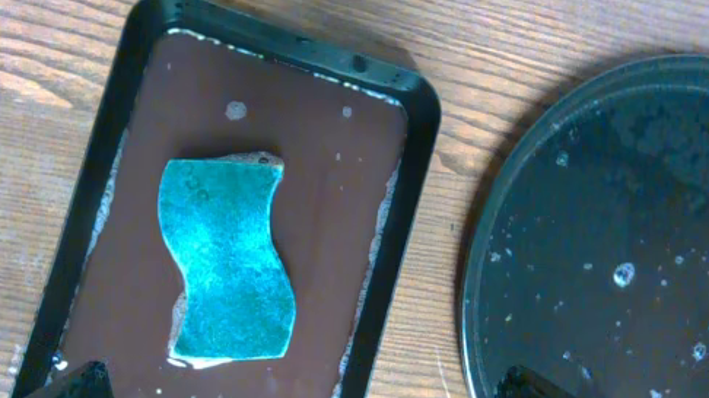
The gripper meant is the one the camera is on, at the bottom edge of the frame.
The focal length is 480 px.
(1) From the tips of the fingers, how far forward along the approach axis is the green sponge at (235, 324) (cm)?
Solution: 14.9 cm
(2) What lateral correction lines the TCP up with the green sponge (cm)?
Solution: left: 4.0 cm
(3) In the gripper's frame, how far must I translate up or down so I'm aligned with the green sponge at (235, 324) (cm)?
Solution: down: 10.2 cm
